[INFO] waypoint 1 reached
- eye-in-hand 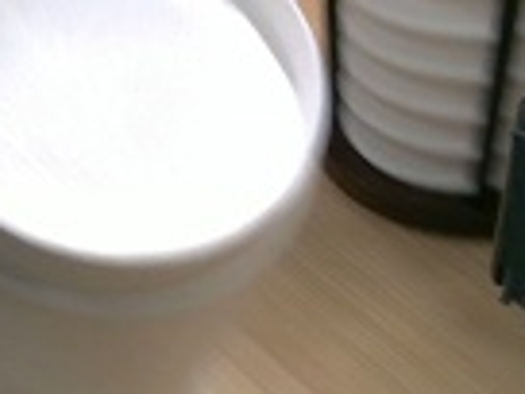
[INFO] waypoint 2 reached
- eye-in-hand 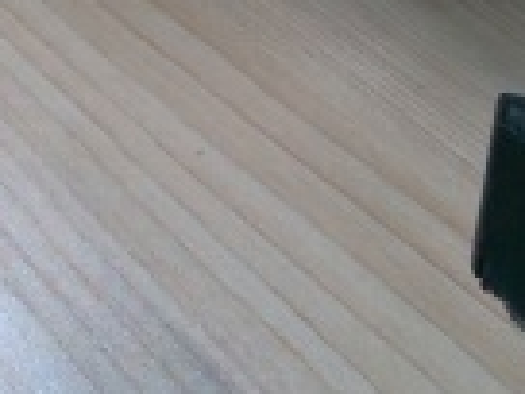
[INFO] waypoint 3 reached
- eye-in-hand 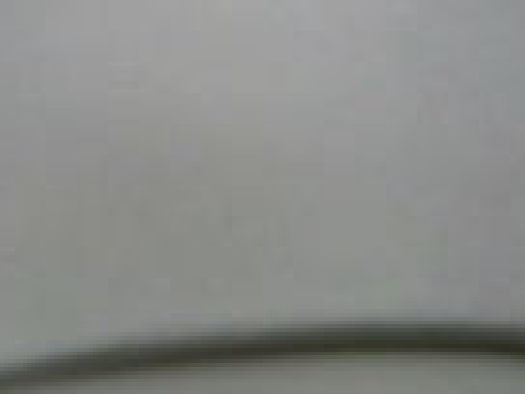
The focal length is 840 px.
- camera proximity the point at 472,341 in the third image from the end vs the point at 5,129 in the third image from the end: the point at 5,129 in the third image from the end
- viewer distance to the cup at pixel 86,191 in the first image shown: 11.9 cm
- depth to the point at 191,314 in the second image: 14.6 cm
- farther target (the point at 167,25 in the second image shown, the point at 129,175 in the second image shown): the point at 167,25 in the second image shown
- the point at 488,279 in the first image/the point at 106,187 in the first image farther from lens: the point at 488,279 in the first image
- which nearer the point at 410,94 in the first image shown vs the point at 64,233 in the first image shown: the point at 64,233 in the first image shown
